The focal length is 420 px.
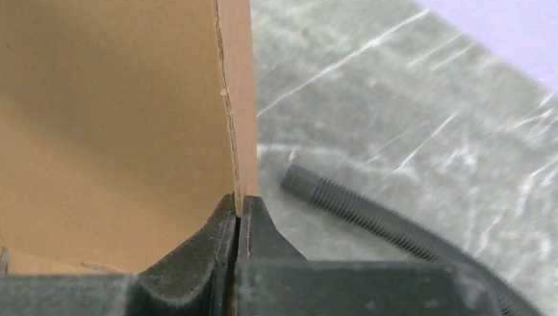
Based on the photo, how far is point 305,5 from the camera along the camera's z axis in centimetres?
44.9

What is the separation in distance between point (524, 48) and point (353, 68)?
0.626 feet

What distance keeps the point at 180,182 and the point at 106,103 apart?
46 millimetres

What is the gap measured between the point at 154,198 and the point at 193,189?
0.021m

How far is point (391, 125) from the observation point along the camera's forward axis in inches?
16.02

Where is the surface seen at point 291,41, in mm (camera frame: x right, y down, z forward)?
(12, -118, 426)

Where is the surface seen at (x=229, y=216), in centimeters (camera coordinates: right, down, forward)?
(-1.4, 1.6, 11.8)

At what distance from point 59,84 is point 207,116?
65 millimetres

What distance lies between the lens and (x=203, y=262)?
3.32 inches

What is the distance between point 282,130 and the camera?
0.382 meters

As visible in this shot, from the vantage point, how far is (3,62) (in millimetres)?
169

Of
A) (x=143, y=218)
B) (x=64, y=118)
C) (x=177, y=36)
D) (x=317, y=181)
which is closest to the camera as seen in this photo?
(x=177, y=36)

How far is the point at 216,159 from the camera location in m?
0.175

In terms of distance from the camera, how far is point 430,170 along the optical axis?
1.295 ft

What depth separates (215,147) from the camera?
0.172 meters

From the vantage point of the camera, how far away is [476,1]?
44.8 cm

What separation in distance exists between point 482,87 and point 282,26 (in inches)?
8.72

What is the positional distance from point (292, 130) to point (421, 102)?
0.461 ft

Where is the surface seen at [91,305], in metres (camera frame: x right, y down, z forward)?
(-0.014, 0.011, 0.031)

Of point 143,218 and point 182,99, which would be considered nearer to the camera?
point 182,99

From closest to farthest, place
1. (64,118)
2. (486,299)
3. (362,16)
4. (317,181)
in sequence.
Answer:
(486,299), (64,118), (317,181), (362,16)

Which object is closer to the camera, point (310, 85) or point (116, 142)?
point (116, 142)

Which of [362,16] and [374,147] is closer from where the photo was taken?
[374,147]
